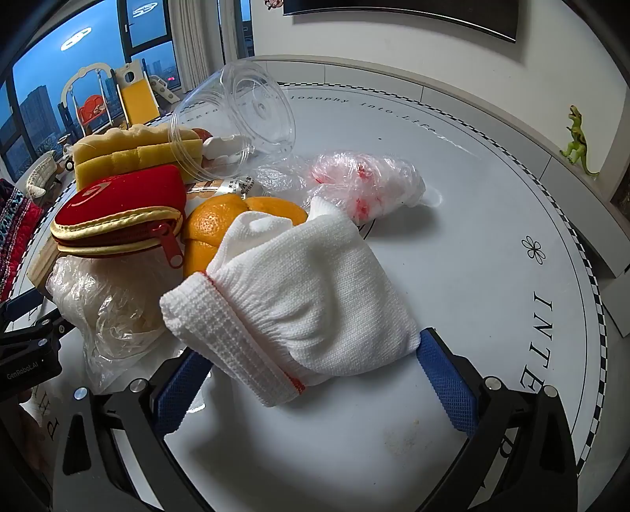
### Hey, which is nearer the camera, the point at (449, 293) or the point at (207, 202)?
the point at (207, 202)

### quick q: the point at (384, 113) farther from cam than the point at (400, 389)? True or false?
true

### Now determine: the point at (413, 86) or the point at (378, 321), which is farther from the camera?
the point at (413, 86)

